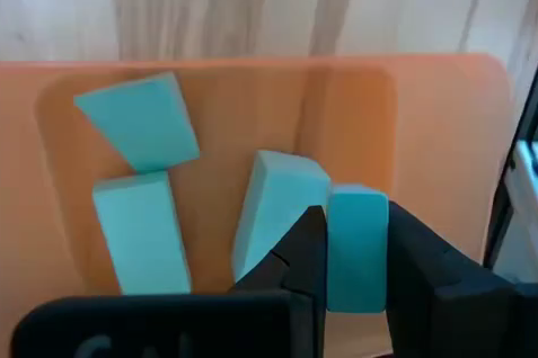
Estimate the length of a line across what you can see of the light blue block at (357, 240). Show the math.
Physical size: about 3.0 cm
Edges: (357, 185), (357, 313)
Apparent size = 313 - 185 = 128 px
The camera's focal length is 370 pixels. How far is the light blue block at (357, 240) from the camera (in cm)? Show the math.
Depth = focal length * physical size / apparent size = 370 * 3.0 / 128 = 8.7 cm
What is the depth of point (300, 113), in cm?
18.6
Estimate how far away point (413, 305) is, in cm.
6.7
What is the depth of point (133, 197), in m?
0.15
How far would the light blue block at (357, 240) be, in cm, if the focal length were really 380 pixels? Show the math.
Depth = focal length * physical size / apparent size = 380 * 3.0 / 128 = 8.9 cm
